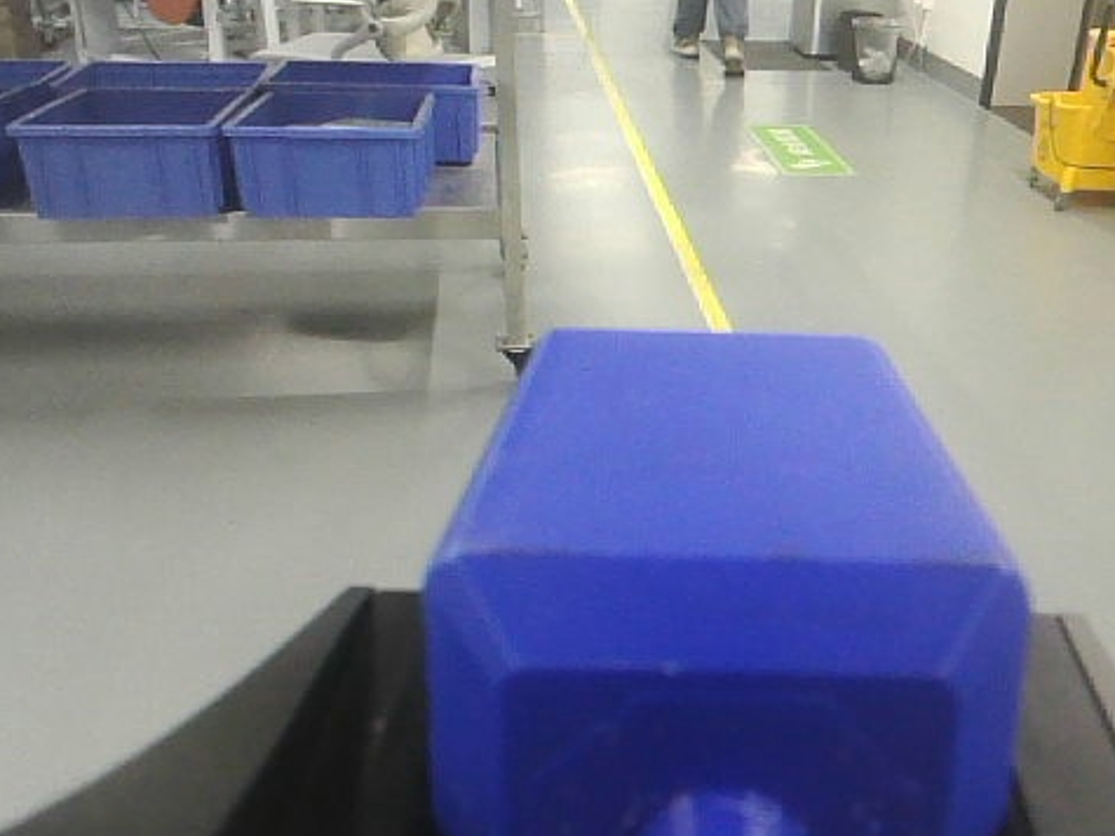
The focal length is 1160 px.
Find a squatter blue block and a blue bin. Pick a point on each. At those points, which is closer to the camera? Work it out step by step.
Squatter blue block: at (731, 614), depth: about 8.0 cm
Blue bin: at (313, 153), depth: about 219.3 cm
Depths: 8.0 < 219.3
Closer to the camera: squatter blue block
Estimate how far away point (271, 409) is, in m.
2.292
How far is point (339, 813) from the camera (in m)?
0.086
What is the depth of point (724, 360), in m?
0.126
